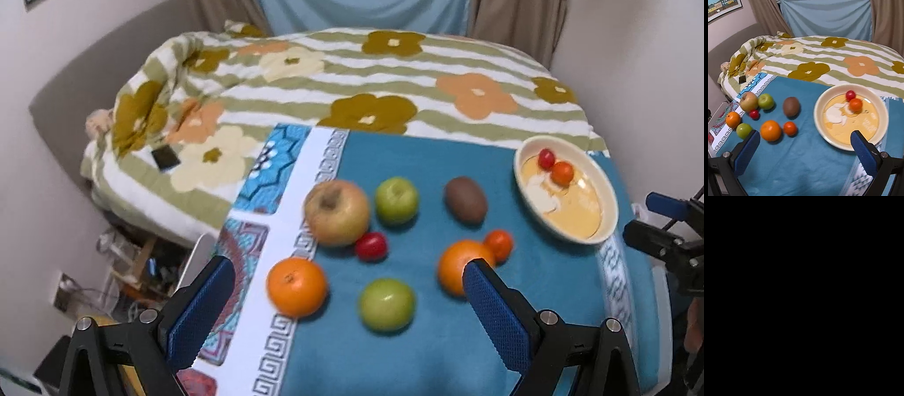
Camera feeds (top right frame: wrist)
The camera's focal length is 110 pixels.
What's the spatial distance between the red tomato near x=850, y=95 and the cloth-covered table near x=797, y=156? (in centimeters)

22 cm

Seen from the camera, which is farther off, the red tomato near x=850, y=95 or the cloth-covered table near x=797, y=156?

The red tomato

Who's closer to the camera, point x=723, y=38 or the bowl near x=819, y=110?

The bowl near x=819, y=110

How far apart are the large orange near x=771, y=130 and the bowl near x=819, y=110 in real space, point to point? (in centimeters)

13 cm

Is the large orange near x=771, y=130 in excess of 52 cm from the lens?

No

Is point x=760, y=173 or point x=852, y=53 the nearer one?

Point x=760, y=173

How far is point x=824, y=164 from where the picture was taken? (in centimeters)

21 cm

